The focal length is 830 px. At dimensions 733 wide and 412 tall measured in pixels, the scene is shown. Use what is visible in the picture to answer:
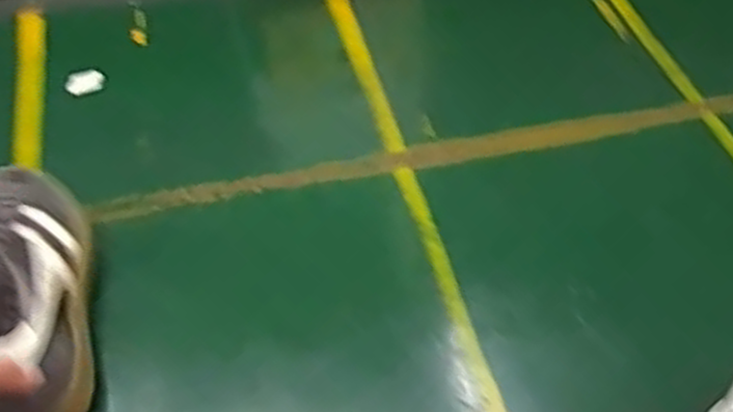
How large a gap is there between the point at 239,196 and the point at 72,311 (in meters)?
0.200

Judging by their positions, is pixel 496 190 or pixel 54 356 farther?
pixel 496 190

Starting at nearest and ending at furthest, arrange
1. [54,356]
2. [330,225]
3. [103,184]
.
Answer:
1. [54,356]
2. [330,225]
3. [103,184]

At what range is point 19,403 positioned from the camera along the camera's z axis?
59.7cm

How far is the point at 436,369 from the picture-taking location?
0.664 meters

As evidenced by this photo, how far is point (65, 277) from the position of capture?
0.661m

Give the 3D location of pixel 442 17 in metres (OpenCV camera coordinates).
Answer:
(0.107, -0.261, 1.154)

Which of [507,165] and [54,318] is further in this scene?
[507,165]

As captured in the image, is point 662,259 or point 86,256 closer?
point 86,256

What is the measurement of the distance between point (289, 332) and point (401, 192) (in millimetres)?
182

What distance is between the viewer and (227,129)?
113.3 centimetres

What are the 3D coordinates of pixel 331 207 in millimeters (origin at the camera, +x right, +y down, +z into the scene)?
(-31, 1, 784)

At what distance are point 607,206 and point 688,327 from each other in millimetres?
158

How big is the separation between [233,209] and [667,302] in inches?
18.25

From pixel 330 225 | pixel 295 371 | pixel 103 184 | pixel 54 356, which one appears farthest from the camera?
pixel 103 184

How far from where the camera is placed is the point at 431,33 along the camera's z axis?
3.830ft

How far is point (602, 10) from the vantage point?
1046 mm

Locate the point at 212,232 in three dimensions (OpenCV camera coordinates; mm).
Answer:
(-137, 25, 770)

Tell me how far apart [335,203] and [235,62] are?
0.398 metres

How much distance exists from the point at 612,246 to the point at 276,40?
0.515 m

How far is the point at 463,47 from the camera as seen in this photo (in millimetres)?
1187

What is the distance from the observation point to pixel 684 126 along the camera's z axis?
0.848m

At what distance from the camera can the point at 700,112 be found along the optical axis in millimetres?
866
